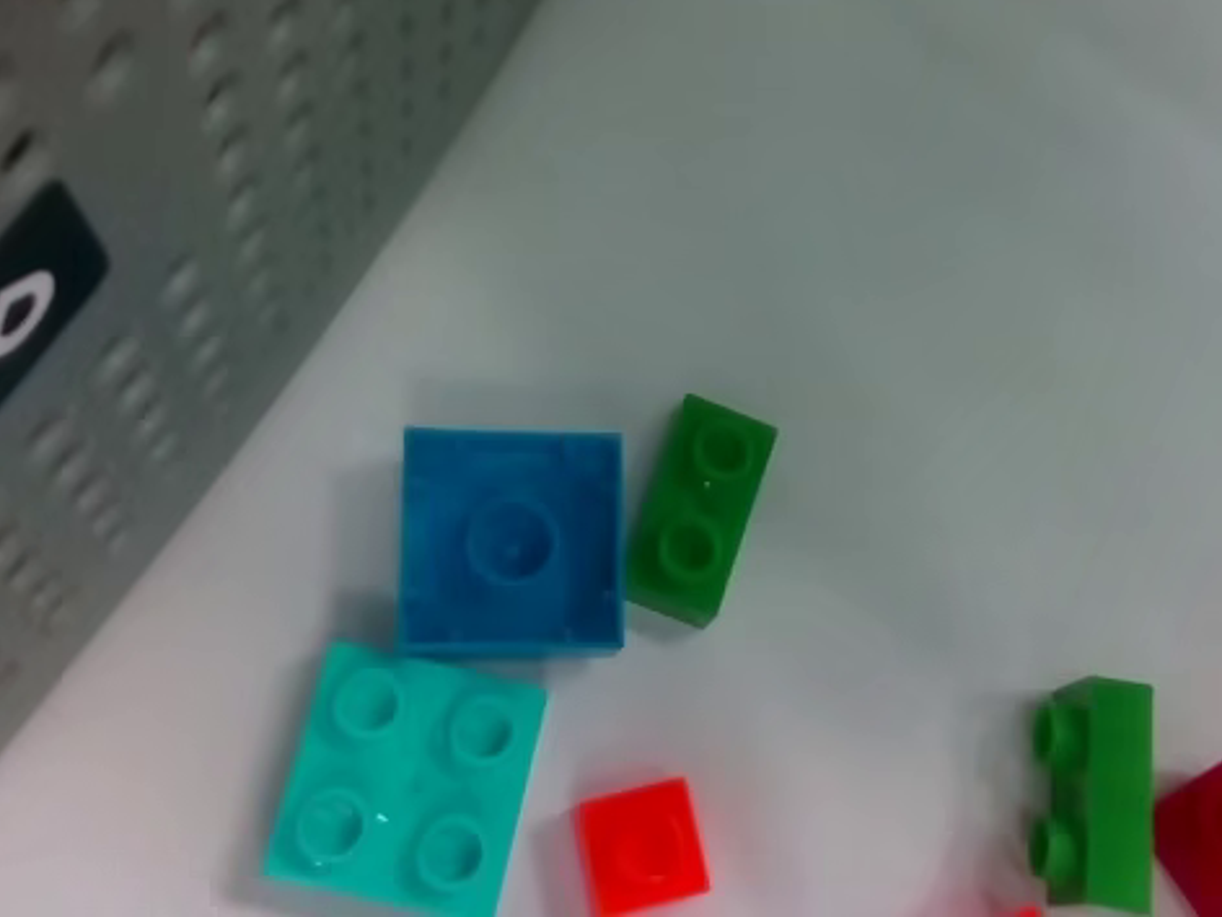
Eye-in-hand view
required jaw opening for the green block at pixel (702,501) (centimeters):
1.6
depth of the blue block at pixel (511,540) (centimeters):
22.4
the green block at pixel (702,501) major axis length (centimeters):
3.3
the green block at pixel (702,501) depth (from camera) (centimeters):
23.3
